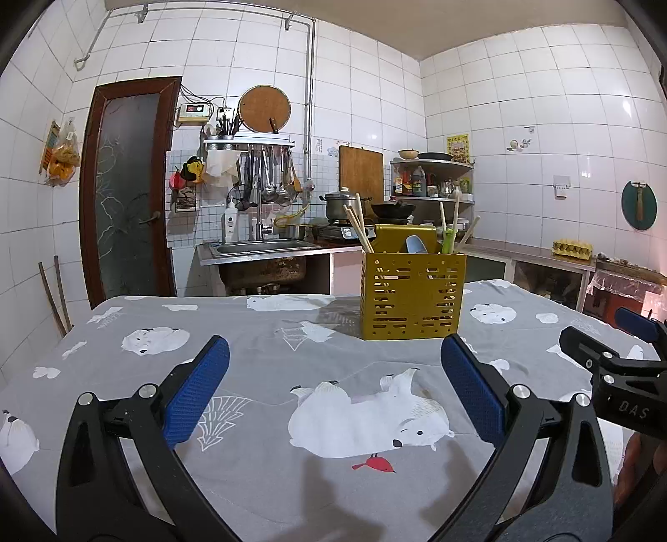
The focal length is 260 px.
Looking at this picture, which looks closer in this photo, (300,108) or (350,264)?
(350,264)

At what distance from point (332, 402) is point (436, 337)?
207 mm

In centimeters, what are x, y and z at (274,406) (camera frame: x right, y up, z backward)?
(-5.8, -13.9, -22.3)

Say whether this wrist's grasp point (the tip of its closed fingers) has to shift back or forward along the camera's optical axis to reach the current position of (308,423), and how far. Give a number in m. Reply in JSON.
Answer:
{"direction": "forward", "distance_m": 0.071}

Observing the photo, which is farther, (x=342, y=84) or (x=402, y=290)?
(x=342, y=84)

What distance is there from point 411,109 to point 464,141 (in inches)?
24.59

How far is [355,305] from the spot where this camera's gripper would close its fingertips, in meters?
0.362

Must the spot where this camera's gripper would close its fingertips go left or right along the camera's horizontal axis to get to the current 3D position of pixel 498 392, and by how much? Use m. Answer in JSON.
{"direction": "right", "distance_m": 0.053}

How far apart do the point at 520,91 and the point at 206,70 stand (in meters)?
2.393

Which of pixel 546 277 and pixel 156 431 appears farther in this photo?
pixel 546 277

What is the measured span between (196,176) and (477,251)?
5.638 feet

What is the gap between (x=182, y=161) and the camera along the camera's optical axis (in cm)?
127.6

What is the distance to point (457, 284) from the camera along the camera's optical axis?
0.348 meters

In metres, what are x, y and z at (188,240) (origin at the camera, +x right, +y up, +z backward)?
(-0.885, 0.152, -1.396)

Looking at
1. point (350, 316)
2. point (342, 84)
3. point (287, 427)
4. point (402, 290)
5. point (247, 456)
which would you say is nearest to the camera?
point (247, 456)

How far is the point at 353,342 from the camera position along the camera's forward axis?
357 mm

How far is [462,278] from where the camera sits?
0.347 m

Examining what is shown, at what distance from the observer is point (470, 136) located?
1.878 meters

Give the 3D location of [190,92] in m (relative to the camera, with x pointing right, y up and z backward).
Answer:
(-0.910, 1.098, -1.174)

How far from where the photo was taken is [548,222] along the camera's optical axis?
141.6cm

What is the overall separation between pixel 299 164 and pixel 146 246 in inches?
45.05

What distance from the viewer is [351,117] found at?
1823mm

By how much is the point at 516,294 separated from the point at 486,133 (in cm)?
193.1

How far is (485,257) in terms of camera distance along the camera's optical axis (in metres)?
1.422

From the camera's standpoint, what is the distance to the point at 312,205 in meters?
1.763

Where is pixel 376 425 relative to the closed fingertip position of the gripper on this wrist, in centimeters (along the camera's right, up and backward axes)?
(3.9, -10.9, -6.8)

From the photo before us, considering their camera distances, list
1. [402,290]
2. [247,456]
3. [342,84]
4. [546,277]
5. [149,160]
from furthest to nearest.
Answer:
[342,84] → [546,277] → [149,160] → [402,290] → [247,456]
